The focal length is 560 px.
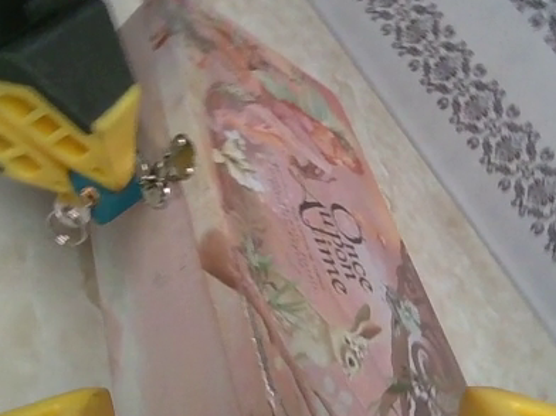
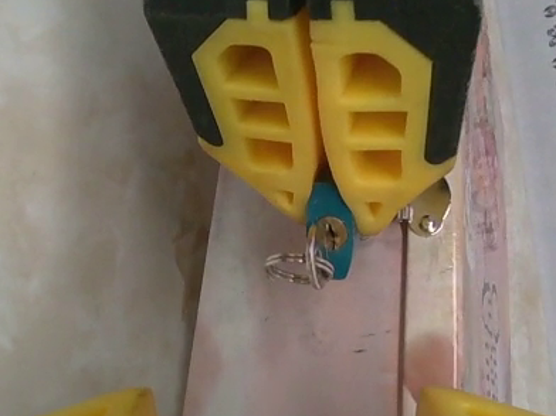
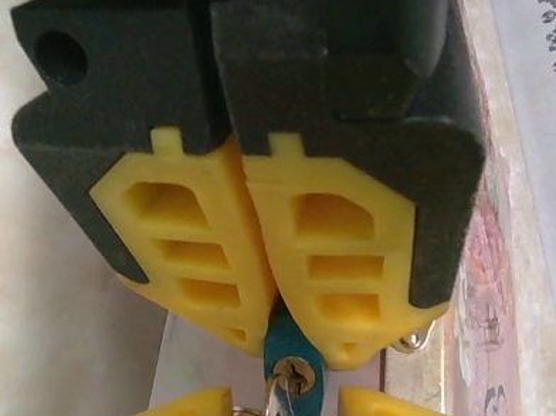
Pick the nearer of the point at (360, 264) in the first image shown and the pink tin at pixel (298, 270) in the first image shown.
the pink tin at pixel (298, 270) in the first image shown
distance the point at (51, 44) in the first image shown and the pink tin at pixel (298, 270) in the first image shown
133 mm
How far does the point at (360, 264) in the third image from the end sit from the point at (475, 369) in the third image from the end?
243 mm
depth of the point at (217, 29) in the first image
314 mm
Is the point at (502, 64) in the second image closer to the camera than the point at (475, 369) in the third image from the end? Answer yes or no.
no
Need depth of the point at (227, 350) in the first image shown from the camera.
203 mm
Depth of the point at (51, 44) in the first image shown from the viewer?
179 mm
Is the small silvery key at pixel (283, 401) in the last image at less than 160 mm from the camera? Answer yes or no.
yes
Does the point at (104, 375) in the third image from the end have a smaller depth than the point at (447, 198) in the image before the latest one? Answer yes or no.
no
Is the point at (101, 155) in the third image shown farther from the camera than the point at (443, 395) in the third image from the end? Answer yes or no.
no
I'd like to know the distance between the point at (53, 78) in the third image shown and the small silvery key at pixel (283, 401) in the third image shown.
70 mm
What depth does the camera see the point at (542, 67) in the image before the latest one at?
611 mm
